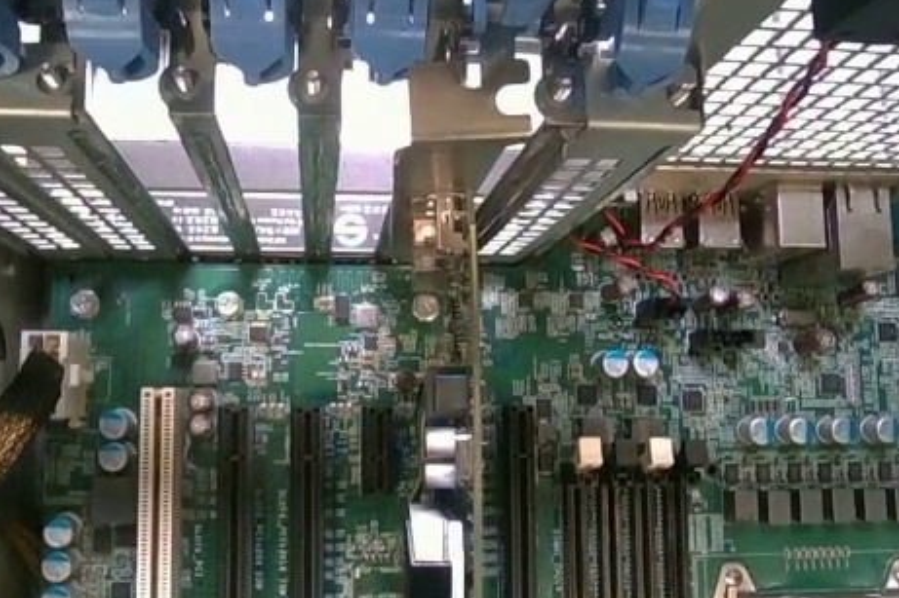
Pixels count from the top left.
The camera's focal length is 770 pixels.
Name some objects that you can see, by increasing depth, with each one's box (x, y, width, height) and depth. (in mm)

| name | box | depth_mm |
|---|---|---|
| red wire | [575, 41, 258, 257] | 125 |
| blue capacitor | [98, 407, 39, 33] | 217 |
| black memory slot | [361, 405, 35, 90] | 222 |

